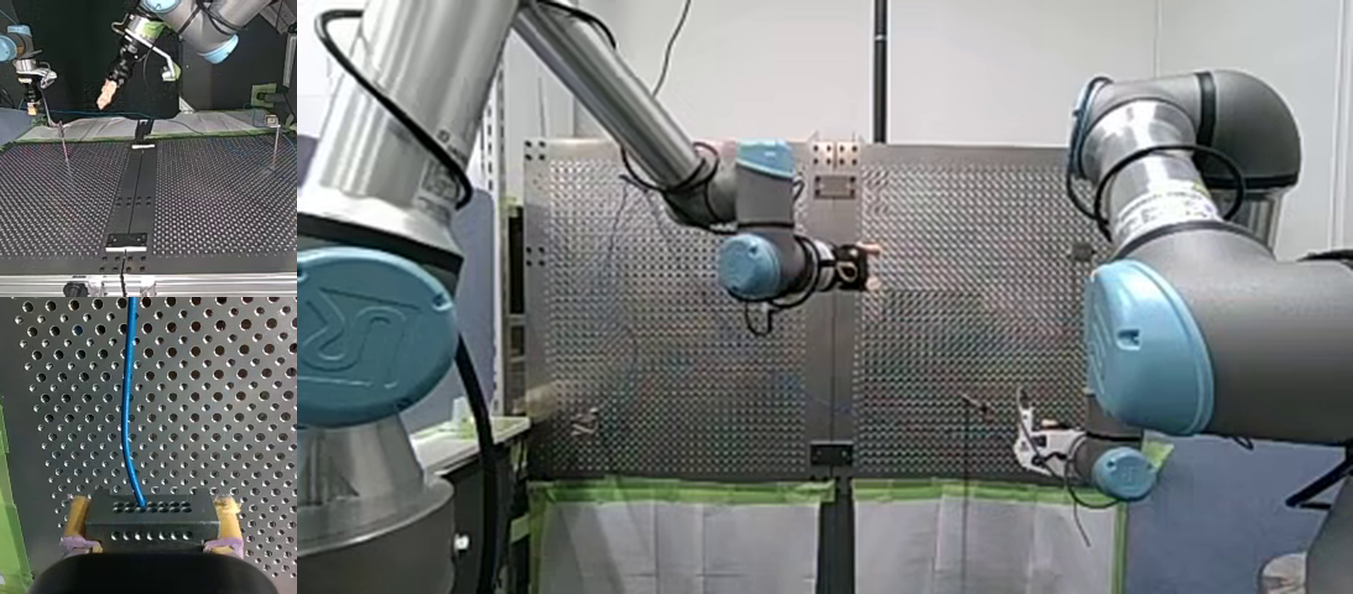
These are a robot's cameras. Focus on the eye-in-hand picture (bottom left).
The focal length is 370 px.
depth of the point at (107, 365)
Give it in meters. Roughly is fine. 0.32 meters
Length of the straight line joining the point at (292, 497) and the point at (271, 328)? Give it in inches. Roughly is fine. 6 inches
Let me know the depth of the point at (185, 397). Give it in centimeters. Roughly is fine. 32 centimeters
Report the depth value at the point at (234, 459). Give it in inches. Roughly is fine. 14 inches
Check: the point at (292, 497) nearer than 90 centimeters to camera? yes
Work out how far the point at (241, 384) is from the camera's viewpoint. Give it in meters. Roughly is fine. 0.31 meters
